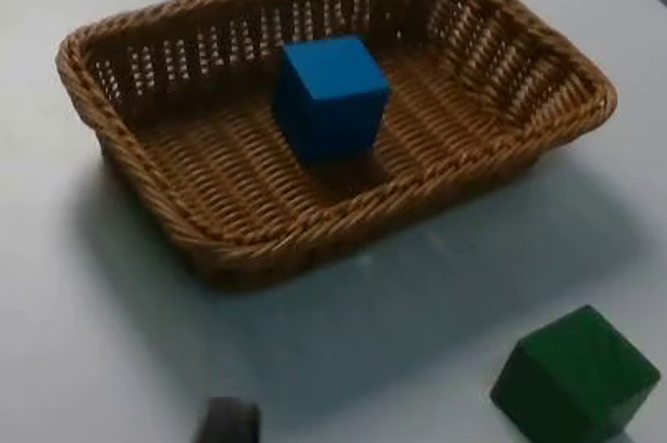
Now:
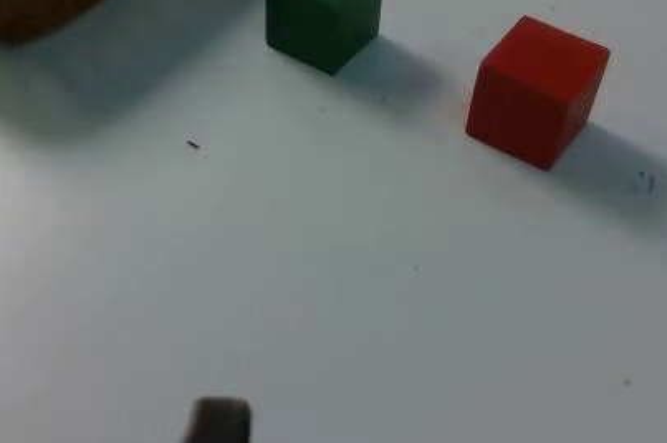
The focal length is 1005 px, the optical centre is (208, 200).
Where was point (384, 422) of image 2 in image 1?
out of view
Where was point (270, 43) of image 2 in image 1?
[493, 397]
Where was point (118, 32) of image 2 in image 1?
[329, 314]
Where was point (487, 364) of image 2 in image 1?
out of view
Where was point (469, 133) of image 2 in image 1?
out of view
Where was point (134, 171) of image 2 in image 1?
out of view
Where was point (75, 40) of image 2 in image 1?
[280, 309]
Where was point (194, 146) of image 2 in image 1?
out of view
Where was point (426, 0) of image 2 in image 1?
out of view
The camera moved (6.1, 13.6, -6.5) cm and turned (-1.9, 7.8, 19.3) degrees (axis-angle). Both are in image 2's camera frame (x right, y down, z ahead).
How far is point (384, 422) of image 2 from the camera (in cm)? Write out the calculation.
Same point in image 1: out of view, so can't triangulate
Depth by eye ≈ 43.7 cm
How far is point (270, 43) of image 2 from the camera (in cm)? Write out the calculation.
Same point in image 1: (493, 397)
Lens distortion: small
With the camera's turn undone = (493, 397) rotated by (1.9, -7.8, -19.3) degrees = (393, 279)
Disparity in y = 279 - 43 = 236 px
Pixels from centre = 279 - 200 = 79 px
Depth = (focal length × move down - pixels from centre × move ahead) / disparity = (1005 × 13.6 - 79 × (-6.5)) / 236 = (13668 - (-513.5)) / 236 = 14181.5 / 236 = 60.1 cm
